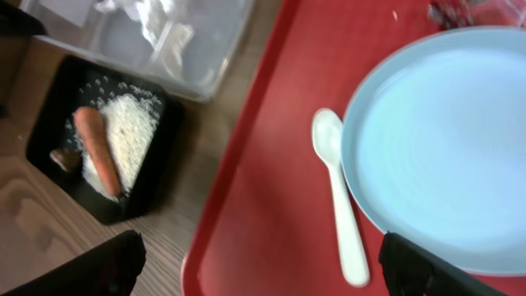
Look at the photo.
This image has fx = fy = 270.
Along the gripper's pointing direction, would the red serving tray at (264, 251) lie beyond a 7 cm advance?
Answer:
Yes
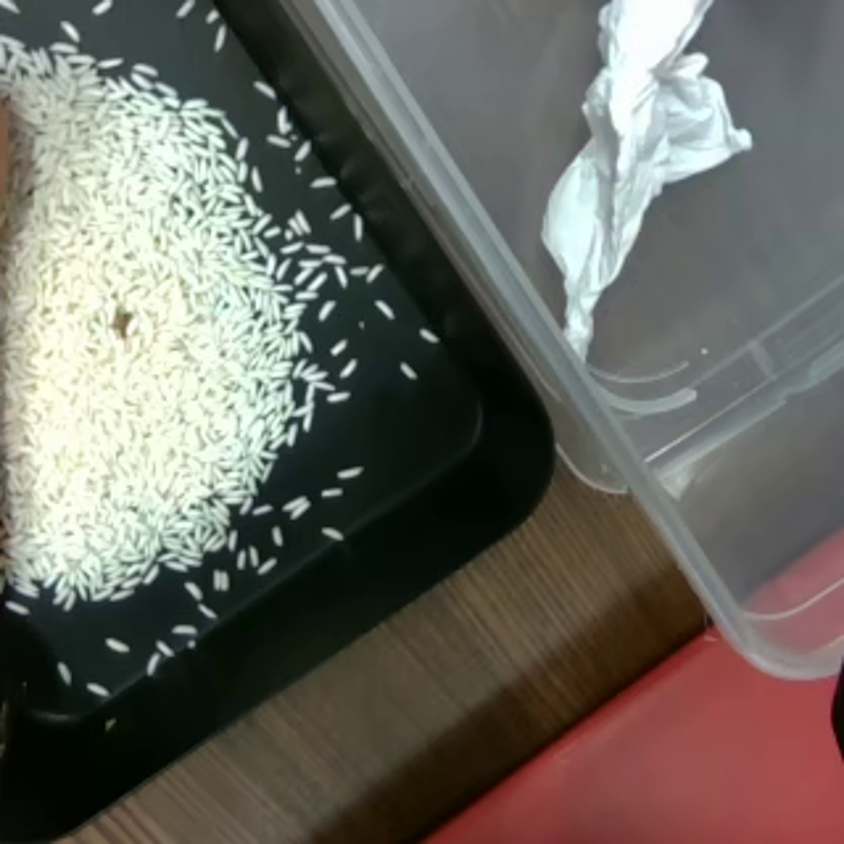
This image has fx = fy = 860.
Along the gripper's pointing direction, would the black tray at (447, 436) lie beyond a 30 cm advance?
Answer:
No
